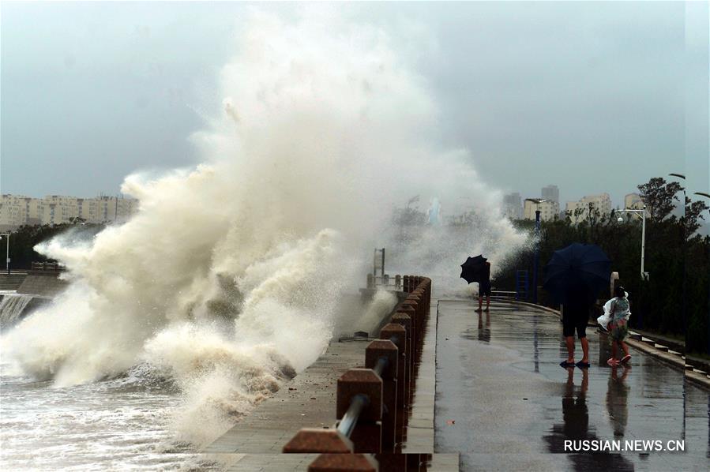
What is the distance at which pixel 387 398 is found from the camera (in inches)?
195

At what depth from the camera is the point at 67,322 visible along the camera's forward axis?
35.8 m

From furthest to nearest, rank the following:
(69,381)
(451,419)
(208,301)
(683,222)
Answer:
(208,301)
(69,381)
(451,419)
(683,222)

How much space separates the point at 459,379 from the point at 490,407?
1979 mm

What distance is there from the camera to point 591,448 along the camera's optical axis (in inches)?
268

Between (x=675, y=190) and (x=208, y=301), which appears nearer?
(x=675, y=190)

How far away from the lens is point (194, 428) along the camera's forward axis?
12.6 metres

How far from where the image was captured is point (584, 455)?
659 cm

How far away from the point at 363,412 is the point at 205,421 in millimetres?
9560

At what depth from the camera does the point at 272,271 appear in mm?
29703

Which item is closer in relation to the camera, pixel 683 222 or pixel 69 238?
pixel 683 222

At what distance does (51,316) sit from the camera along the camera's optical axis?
40438 millimetres

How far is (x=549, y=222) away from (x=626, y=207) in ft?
68.8

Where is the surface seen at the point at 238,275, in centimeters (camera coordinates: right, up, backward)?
(-437, -149, -3073)

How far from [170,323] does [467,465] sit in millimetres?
25672

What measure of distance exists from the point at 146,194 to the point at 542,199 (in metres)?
16.3

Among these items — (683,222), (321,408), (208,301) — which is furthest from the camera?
(208,301)

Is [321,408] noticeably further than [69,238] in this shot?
No

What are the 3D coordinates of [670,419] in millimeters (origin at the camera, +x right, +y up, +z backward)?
(3101, -1802, -8062)

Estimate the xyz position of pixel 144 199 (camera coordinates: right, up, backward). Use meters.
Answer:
(-8.54, 1.49, -33.25)

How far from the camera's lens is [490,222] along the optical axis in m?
47.3

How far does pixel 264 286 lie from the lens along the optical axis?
28.1m

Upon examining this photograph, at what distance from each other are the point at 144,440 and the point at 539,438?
7801 mm
